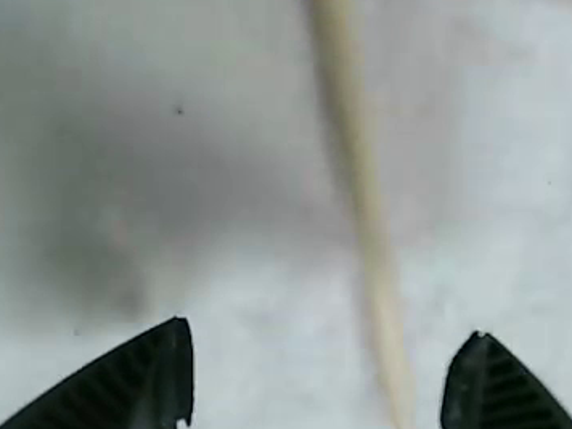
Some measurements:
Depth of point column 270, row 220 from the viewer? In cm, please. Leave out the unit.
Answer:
14
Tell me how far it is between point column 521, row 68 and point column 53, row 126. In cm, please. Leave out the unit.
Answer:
9
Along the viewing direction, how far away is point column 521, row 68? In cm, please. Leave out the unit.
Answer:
15
